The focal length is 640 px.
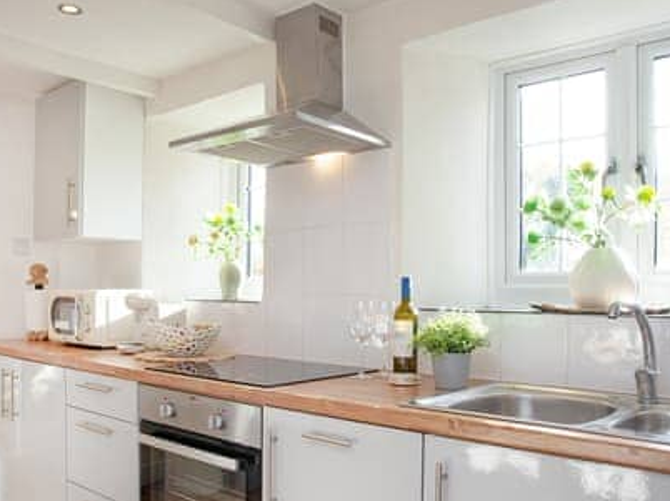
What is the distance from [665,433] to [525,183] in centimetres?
112

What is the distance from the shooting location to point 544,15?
2006 millimetres

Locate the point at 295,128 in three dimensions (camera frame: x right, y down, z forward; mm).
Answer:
(-123, -379, 2027)

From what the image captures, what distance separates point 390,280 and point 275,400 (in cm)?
67

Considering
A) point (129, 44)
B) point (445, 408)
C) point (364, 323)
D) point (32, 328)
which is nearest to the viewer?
point (445, 408)

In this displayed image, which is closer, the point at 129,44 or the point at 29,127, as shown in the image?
the point at 129,44

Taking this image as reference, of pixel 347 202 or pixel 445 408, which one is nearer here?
pixel 445 408

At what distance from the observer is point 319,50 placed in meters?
2.29

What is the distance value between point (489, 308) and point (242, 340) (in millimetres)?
1089

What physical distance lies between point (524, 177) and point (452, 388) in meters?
0.95

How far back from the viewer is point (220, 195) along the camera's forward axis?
3.47 meters

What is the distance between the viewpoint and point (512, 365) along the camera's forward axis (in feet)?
6.38

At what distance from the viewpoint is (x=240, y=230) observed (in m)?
3.12

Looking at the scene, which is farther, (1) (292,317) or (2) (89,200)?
(2) (89,200)

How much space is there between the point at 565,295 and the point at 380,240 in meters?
0.66

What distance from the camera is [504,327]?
1970mm

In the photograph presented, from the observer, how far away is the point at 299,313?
2.47 metres

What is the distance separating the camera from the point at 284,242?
100 inches

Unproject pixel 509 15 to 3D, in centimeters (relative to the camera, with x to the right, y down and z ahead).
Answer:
(53, -72, 201)

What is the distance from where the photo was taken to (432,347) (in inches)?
72.3

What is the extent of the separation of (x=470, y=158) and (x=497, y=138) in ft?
0.47

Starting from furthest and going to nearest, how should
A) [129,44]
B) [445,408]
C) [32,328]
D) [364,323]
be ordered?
[32,328] > [129,44] > [364,323] > [445,408]

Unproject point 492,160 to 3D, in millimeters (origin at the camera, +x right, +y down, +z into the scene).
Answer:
(590, -334, 2425)
